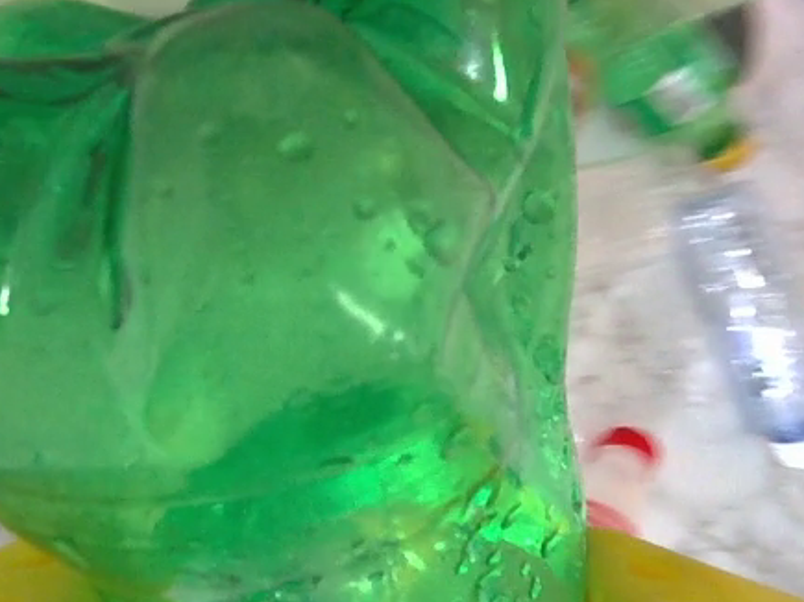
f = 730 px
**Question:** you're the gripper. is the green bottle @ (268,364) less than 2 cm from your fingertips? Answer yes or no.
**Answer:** No.

